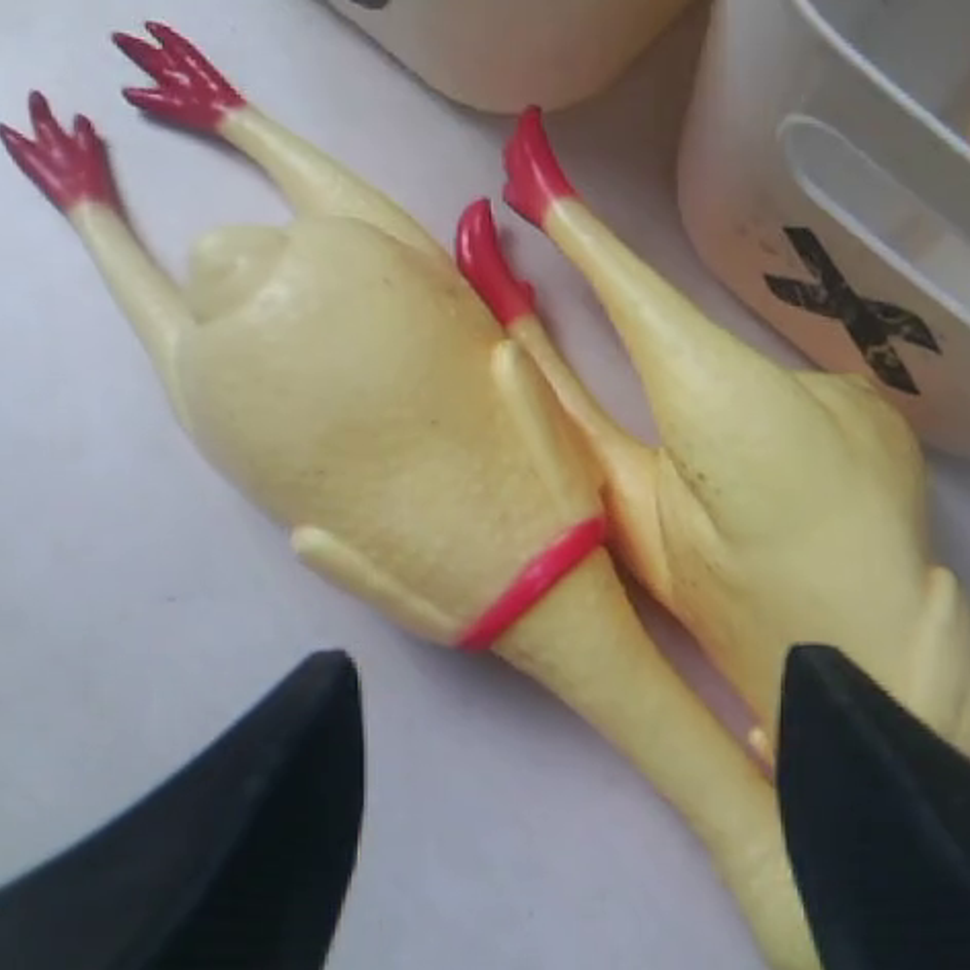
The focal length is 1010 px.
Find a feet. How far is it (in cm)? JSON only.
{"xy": [194, 97], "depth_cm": 33.5}
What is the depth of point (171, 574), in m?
0.307
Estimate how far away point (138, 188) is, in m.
0.332
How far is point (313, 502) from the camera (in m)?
0.246
